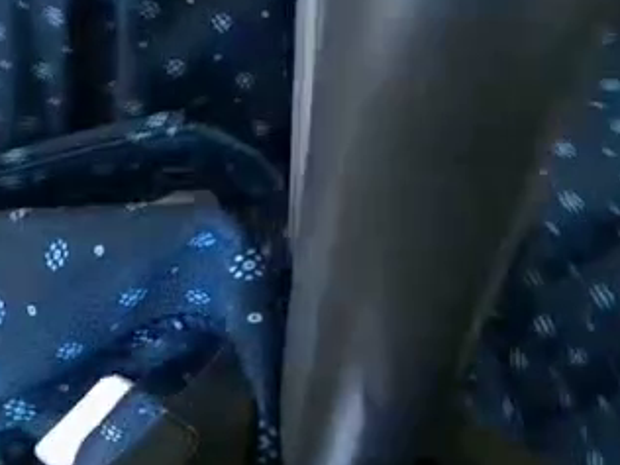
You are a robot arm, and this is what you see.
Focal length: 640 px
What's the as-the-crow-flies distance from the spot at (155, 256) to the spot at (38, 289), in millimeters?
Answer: 24 millimeters
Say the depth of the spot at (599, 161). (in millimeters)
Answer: 172 millimeters
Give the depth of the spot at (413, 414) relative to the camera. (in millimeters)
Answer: 66 millimeters
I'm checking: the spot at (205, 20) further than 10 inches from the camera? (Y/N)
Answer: N
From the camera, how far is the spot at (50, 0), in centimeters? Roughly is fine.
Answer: 17 centimeters
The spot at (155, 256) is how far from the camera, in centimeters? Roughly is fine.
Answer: 12 centimeters
